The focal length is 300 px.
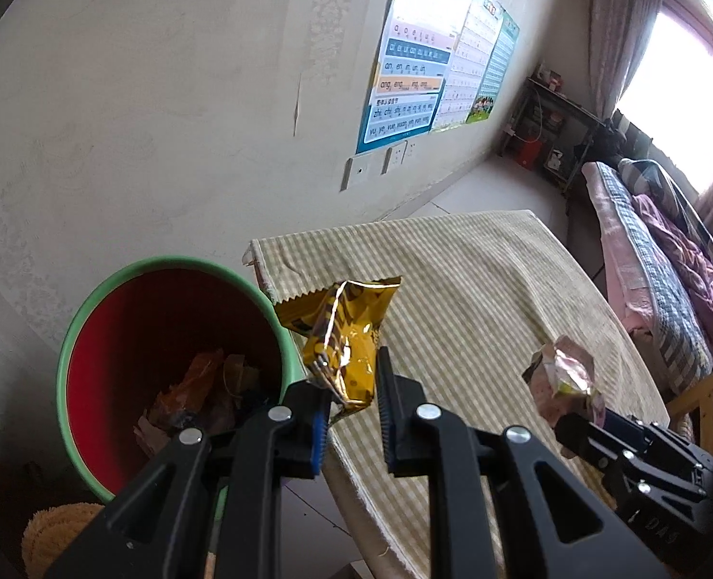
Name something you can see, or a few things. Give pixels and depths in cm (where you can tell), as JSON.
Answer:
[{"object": "green lip", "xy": [80, 316]}, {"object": "bed", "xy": [665, 270]}, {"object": "carton", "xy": [564, 380], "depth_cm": 11.9}, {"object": "crinkled gold snack wrapper", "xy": [346, 337], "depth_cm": 10.0}]

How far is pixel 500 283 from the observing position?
37.1 centimetres

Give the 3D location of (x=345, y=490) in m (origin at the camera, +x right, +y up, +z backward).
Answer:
(-0.008, -0.156, -0.190)

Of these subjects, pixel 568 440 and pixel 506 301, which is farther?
pixel 506 301

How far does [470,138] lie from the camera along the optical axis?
1264 mm

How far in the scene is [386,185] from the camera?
870 millimetres

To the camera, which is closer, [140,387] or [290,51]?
[140,387]

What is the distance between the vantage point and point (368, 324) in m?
0.114

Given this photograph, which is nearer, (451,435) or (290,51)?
(451,435)

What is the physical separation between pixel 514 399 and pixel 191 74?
0.518 metres

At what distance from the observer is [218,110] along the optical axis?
30.7 cm

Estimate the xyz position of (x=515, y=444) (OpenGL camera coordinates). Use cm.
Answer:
(4.1, -4.1, -6.1)

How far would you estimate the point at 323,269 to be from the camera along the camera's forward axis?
12.77 inches

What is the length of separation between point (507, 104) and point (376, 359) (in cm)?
209.3

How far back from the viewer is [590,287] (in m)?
0.421

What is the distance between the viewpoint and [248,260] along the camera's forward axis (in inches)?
12.98

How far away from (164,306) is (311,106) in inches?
15.46

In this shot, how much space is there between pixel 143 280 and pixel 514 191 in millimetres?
1955
